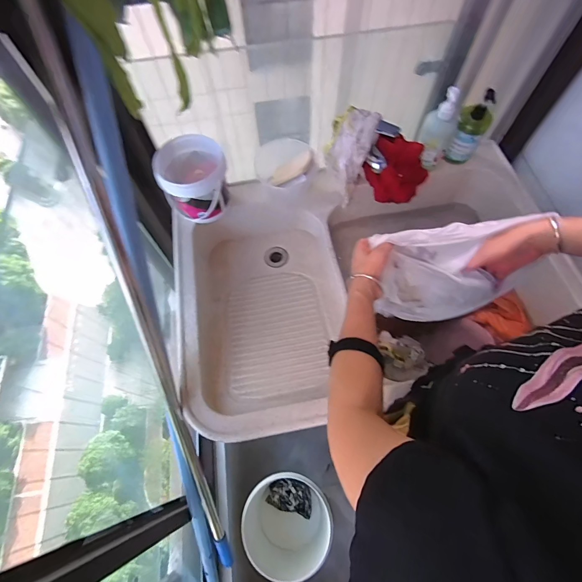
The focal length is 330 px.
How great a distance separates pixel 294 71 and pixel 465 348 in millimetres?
743

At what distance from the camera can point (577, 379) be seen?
20.0 centimetres

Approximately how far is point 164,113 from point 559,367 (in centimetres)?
93.3

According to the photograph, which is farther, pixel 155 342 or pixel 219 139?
pixel 219 139

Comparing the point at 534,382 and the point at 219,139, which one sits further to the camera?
the point at 219,139

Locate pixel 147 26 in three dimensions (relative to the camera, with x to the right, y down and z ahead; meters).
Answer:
(-0.291, -0.535, 0.663)

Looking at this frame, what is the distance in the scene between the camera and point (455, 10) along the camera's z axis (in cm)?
68.8

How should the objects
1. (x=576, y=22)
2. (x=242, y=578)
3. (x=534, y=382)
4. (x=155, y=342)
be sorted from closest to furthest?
(x=534, y=382)
(x=155, y=342)
(x=576, y=22)
(x=242, y=578)

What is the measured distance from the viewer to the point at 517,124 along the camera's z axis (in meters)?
0.835

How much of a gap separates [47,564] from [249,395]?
34.7 cm

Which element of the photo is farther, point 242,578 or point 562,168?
point 242,578

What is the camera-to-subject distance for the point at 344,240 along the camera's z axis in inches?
36.89

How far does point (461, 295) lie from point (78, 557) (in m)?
0.675

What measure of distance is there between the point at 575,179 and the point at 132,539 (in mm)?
1088

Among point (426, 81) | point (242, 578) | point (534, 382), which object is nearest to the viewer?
point (534, 382)

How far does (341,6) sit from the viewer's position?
2.202 feet

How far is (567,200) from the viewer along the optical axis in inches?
28.62

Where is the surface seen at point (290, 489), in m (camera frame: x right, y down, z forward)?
(-0.002, 0.696, 1.146)

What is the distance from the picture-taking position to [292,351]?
701 millimetres

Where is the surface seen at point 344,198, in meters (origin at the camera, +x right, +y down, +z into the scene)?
(0.131, -0.225, 0.800)

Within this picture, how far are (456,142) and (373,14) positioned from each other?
0.330 meters

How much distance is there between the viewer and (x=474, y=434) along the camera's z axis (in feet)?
0.693

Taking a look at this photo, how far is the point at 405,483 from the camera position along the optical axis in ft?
0.731
